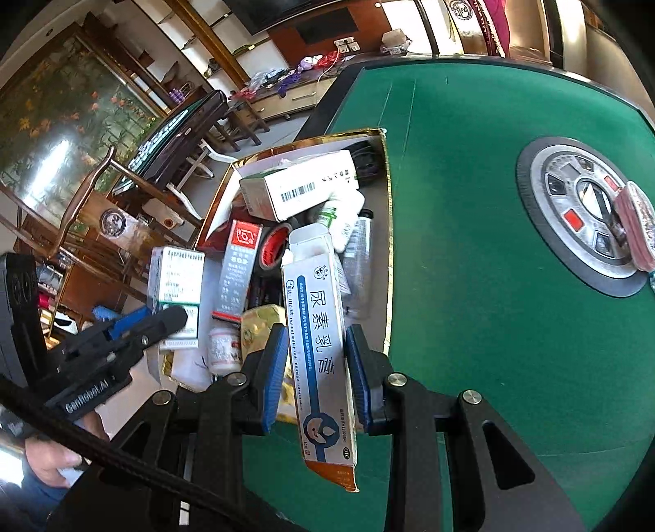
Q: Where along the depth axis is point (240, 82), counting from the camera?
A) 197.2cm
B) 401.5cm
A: A
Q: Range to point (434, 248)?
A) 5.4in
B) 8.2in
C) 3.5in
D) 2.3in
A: B
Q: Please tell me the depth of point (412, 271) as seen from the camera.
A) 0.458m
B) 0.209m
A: B
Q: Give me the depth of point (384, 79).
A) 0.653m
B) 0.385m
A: B
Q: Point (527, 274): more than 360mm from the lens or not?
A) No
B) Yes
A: A
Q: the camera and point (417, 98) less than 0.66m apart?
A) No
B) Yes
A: B
